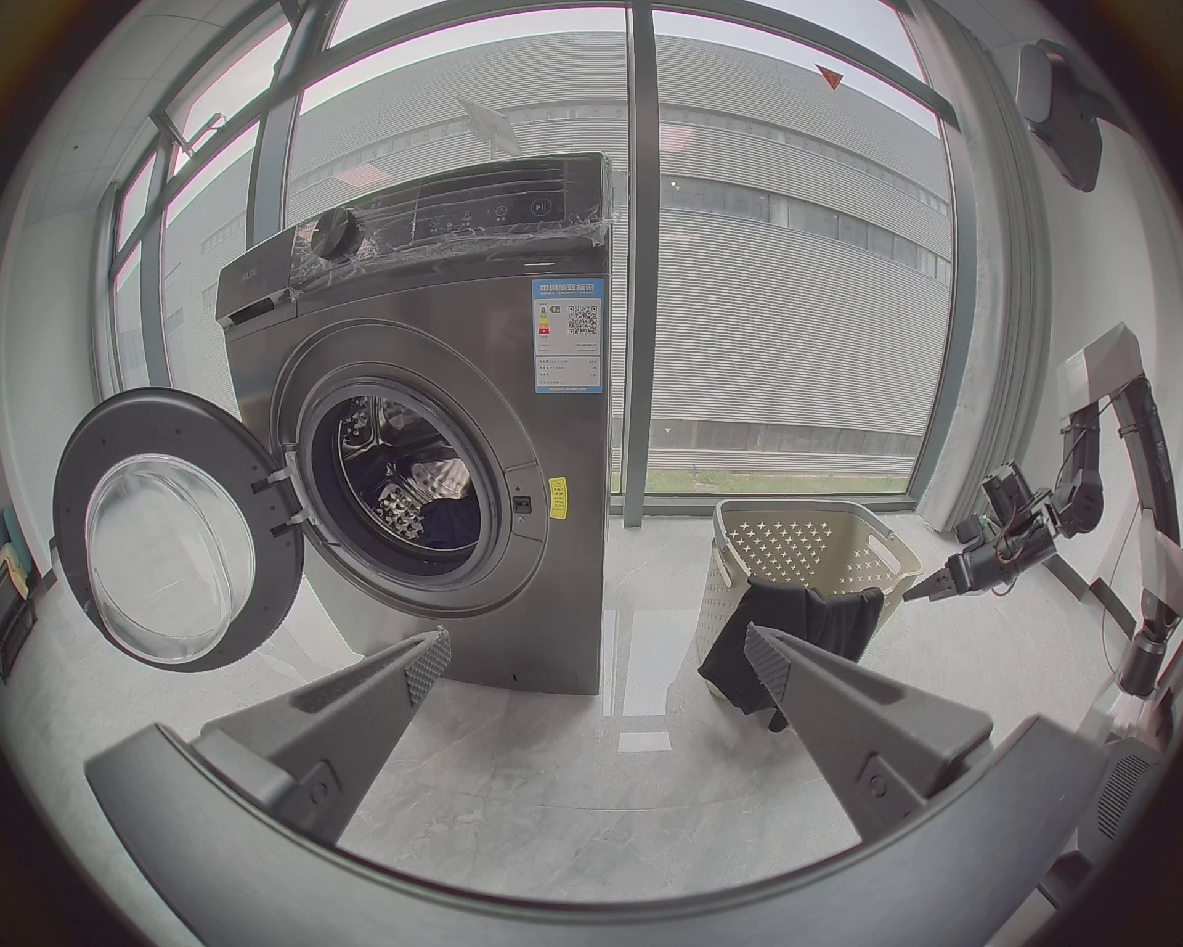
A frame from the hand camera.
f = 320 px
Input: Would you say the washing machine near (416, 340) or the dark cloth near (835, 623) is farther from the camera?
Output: The dark cloth lies farther out.
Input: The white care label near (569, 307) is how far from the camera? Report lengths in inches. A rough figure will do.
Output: It's roughly 11 inches from the lens.
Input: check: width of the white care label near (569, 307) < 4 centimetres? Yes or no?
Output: no
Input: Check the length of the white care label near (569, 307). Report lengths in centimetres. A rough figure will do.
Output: Around 11 centimetres, longest side.
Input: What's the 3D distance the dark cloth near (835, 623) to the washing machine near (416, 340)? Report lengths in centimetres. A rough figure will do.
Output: Around 67 centimetres, point to point.
